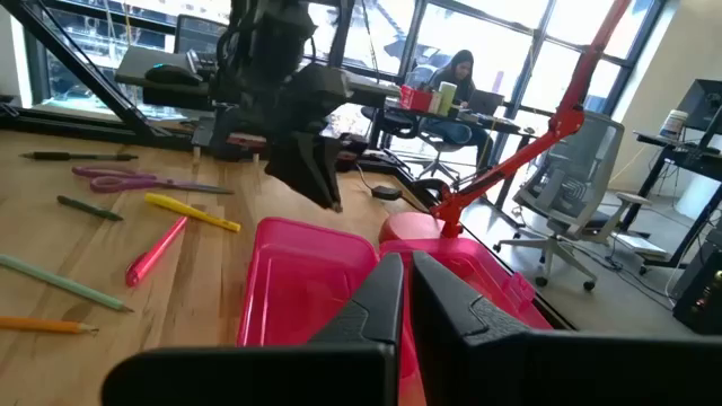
What depth would a depth sensor at the camera report for the pink marker? approx. 357 millimeters
Quick one: lateral offset from the jaws to the pink marker? left: 230 millimeters
find the forward offset of the thin pencil seen at (18,323) from the fingertips along the gripper's axis approx. 127 millimeters
To point the jaws dead-on at the thin pencil seen at (18,323), how much should they move horizontally and vertically in the end effector's frame? left: 271 millimeters and down: 122 millimeters
